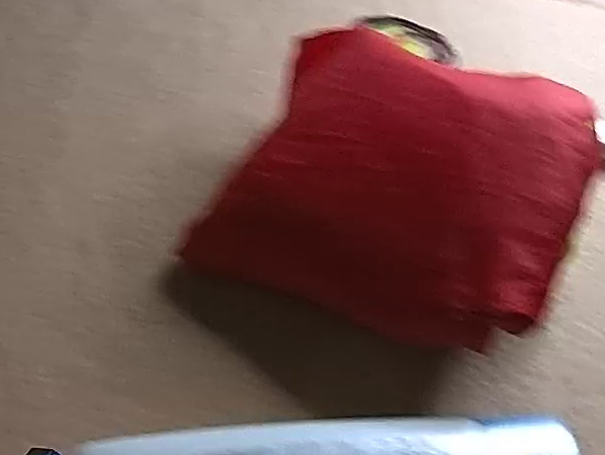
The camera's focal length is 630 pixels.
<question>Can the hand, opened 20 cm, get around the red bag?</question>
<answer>yep</answer>
